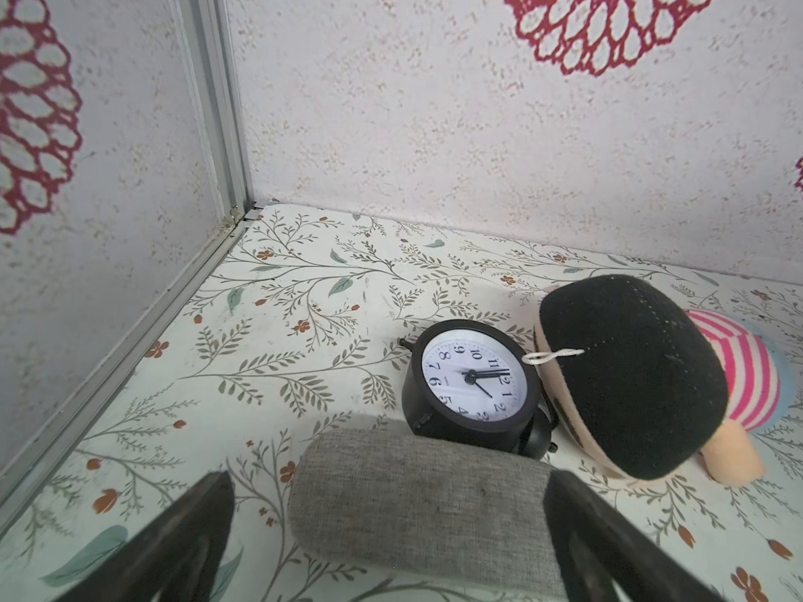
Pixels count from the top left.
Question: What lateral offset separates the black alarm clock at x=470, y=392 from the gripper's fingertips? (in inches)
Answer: 1.8 inches right.

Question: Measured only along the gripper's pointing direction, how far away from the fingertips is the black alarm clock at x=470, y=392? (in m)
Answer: 0.103 meters.

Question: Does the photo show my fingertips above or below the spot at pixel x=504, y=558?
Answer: Above.

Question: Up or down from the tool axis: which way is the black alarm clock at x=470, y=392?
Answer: Down.

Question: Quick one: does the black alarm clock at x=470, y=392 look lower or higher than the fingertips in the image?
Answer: Higher.

